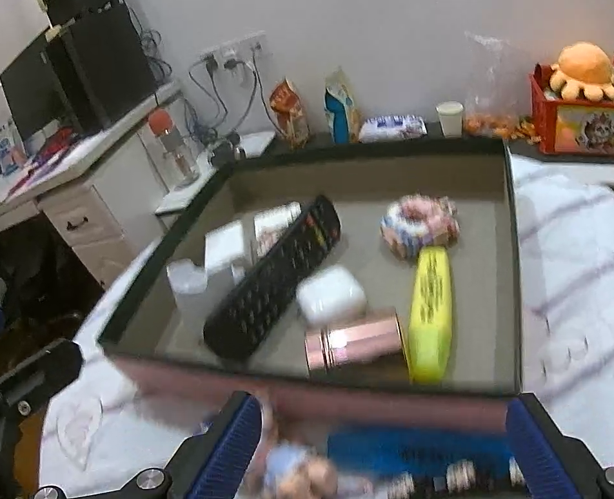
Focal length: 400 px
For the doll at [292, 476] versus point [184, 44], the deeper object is point [184, 44].
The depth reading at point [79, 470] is 0.24 m.
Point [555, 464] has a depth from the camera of 0.06 m.
